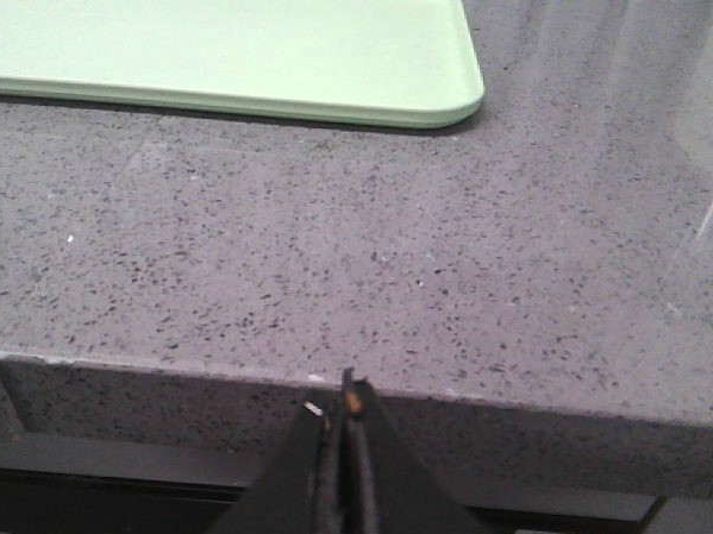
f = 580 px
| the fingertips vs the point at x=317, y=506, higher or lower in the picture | higher |
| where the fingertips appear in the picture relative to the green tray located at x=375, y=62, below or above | below |
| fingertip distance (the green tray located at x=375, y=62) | 11.7 inches |
